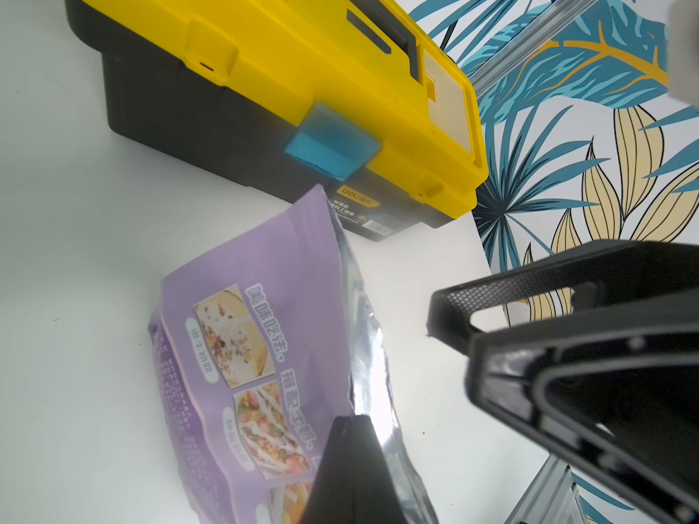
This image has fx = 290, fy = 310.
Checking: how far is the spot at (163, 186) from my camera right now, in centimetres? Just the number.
29
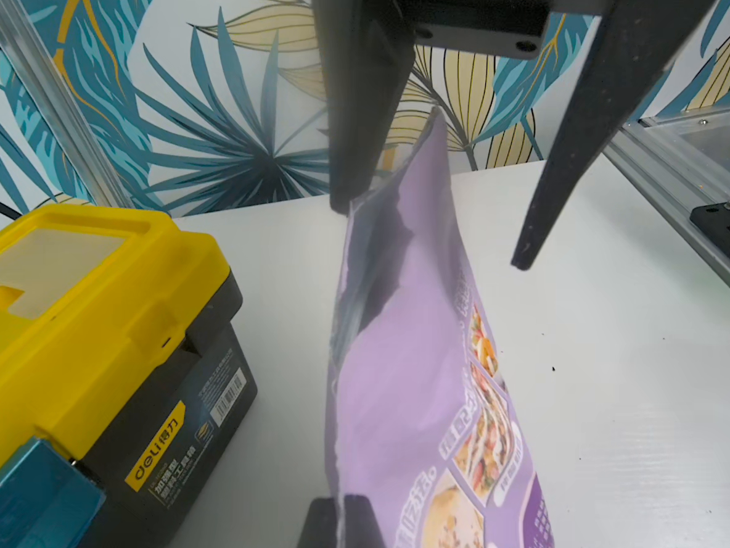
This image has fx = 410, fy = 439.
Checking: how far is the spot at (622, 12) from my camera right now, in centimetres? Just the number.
10
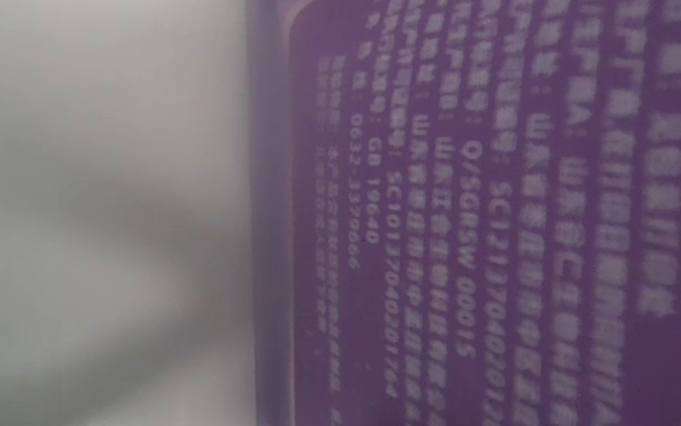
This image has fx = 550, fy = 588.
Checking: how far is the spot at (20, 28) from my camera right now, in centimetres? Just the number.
8
